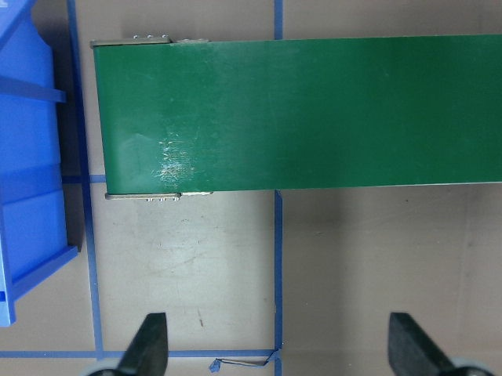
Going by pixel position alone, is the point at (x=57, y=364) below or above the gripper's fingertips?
Below.
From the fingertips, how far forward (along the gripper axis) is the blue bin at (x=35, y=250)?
22.5 cm.
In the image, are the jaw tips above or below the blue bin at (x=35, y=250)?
Below.
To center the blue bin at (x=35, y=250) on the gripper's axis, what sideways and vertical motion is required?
24.7 cm to the left, 3.4 cm down.
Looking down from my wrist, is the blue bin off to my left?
Yes.
